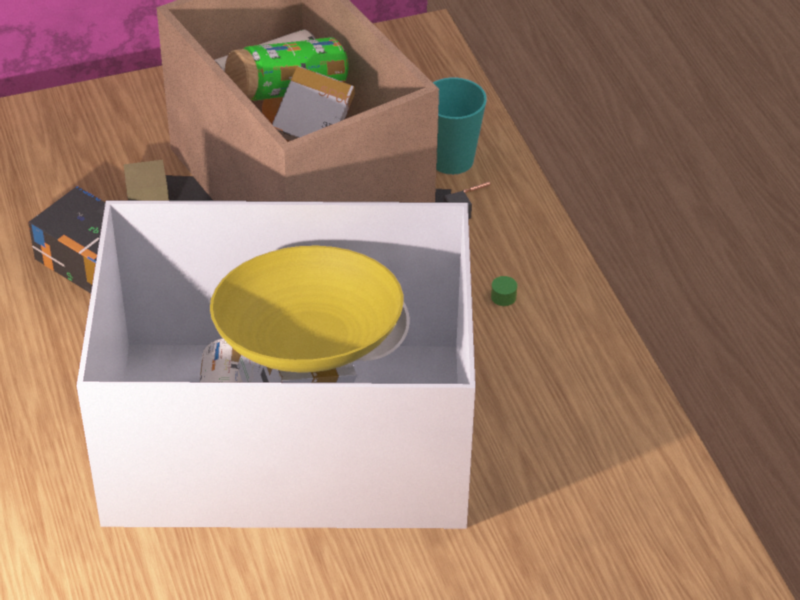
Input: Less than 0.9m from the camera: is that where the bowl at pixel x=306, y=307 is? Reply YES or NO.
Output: NO.
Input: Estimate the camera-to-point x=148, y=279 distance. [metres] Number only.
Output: 2.04
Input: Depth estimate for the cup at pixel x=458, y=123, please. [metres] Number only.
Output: 2.26
